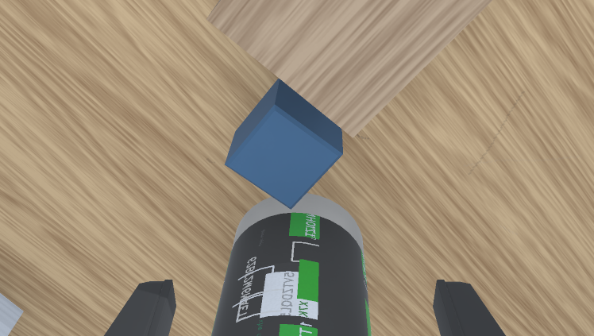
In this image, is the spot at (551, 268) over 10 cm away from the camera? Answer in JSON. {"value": true}
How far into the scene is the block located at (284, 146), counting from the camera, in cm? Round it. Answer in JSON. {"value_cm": 19}
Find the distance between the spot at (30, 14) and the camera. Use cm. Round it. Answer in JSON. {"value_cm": 20}
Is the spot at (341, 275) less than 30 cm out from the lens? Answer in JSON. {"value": true}
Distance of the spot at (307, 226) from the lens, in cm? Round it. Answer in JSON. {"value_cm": 22}
